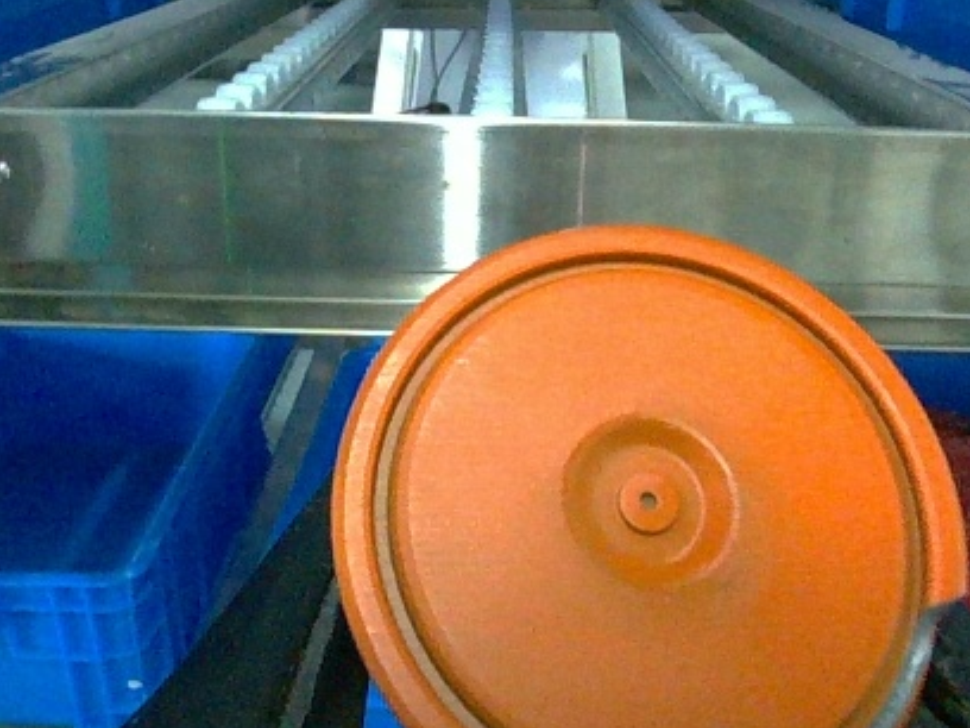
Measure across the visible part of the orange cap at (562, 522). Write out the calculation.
Physical size ~ 4.4 cm
Edges: (336, 522), (961, 522)
Size in the image = 961 - 336 = 625 px
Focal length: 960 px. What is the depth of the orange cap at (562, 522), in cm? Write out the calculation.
Depth = focal length * physical size / size in the image = 960 * 4.4 / 625 = 6.8 cm
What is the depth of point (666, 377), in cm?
6.9
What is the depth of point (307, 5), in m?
0.997
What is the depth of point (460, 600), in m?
0.066
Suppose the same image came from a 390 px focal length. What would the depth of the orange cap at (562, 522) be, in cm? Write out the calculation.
Depth = focal length * physical size / size in the image = 390 * 4.4 / 625 = 2.7 cm
